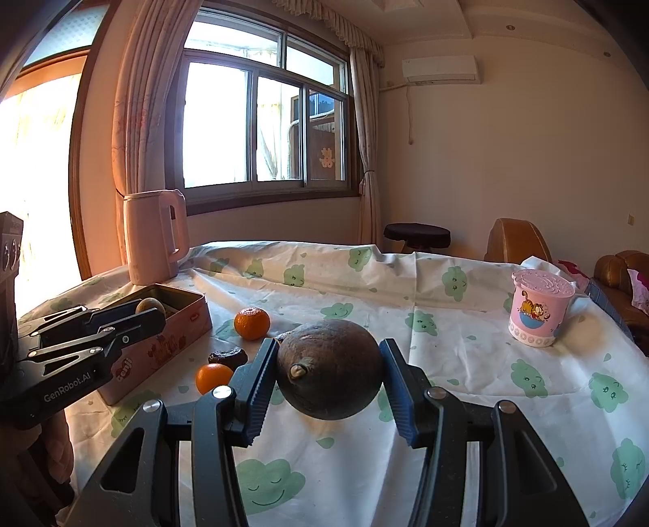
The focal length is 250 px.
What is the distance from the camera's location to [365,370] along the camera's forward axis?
9.4 cm

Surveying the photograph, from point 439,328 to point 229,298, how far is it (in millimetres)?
329

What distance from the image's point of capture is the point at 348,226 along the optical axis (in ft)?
7.67

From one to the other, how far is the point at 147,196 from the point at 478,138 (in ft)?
8.24

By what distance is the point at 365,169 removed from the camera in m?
2.22

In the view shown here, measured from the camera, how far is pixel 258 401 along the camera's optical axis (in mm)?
80

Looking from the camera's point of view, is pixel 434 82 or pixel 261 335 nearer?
pixel 261 335

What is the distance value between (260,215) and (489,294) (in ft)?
4.82

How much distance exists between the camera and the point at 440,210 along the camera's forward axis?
7.282ft

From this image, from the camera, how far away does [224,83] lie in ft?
3.74

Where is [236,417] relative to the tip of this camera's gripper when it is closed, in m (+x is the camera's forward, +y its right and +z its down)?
(-0.060, -0.031, 0.009)

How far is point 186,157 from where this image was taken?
1127 mm

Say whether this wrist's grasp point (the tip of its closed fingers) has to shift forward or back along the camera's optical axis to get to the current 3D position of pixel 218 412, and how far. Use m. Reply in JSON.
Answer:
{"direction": "back", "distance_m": 0.063}

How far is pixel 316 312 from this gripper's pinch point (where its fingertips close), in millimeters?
236

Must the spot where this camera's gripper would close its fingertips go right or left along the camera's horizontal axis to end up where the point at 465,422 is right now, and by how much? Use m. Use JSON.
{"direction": "right", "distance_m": 0.041}

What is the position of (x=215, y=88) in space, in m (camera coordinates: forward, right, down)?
(1.105, -0.707, -1.208)

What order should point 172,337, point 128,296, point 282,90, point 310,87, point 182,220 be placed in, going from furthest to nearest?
point 310,87 > point 282,90 > point 182,220 > point 128,296 > point 172,337

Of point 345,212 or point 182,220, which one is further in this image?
point 345,212

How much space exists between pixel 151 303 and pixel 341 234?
7.155 feet

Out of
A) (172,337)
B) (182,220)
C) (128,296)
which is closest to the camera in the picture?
(172,337)

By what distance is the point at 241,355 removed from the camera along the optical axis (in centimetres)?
23.6

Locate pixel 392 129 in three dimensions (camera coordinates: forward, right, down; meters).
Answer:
(2.228, 0.685, -1.592)

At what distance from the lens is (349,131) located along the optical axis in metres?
2.11

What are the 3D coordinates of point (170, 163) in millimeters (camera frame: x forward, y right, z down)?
(1004, -814, -600)

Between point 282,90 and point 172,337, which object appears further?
point 282,90

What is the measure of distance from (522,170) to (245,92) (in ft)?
7.76

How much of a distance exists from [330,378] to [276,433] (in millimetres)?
127
